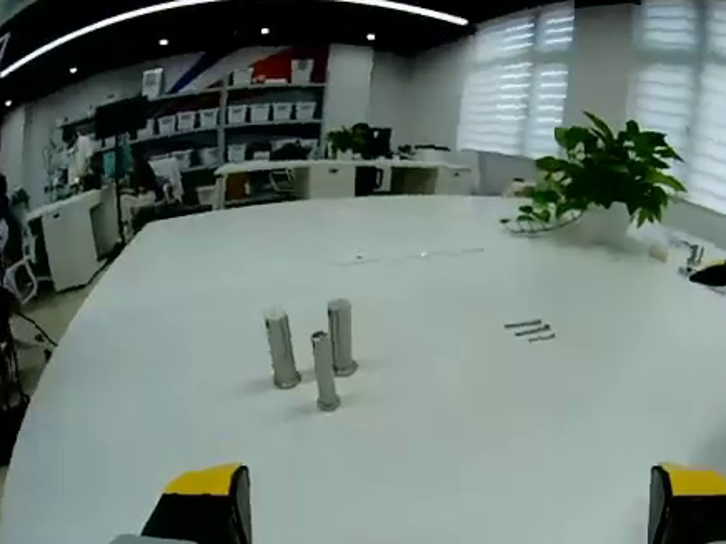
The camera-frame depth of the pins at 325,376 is 0.29 m.
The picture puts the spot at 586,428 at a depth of 0.22 m.
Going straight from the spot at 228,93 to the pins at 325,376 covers 5.22 m.
